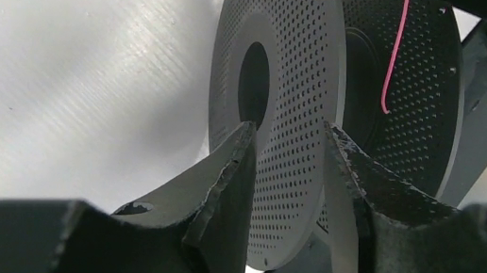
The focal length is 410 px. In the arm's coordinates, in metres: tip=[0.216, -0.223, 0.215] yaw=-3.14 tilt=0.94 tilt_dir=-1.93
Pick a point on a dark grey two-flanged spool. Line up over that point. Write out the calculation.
Dark grey two-flanged spool: at (280, 10)
Going straight down, the gripper lands at: (186, 99)
Error right in the picture: about 0.022 m
Error up in the picture: about 0.054 m
Picture right, in the arm's axes = (cos(yaw), sin(yaw)) = (cos(-3.14), sin(-3.14)) = (-1.000, -0.002)
Picture up, in the arm's axes = (-sin(yaw), cos(yaw)) = (0.002, -1.000)
Move = error right * picture right + error up * picture up = 0.022 * (-1.000, -0.002) + 0.054 * (0.002, -1.000) = (-0.022, -0.054) m
Goal = tip + move = (0.216, -0.223) + (-0.022, -0.054) = (0.194, -0.277) m
Length of the move = sqrt((-0.022)^2 + (-0.054)^2) = 0.058 m
Lined up to begin with (within 0.02 m)? 0.058 >= 0.02, so no
